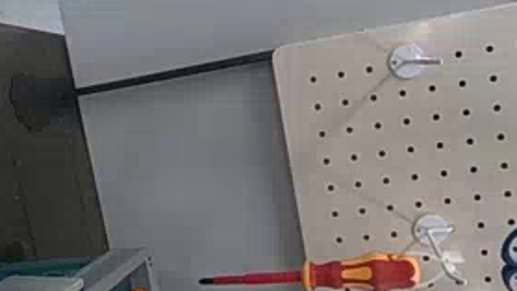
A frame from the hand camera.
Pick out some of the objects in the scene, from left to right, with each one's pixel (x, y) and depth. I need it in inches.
1. white hook: [406, 62]; 15.6 in
2. white hook: [432, 230]; 16.2 in

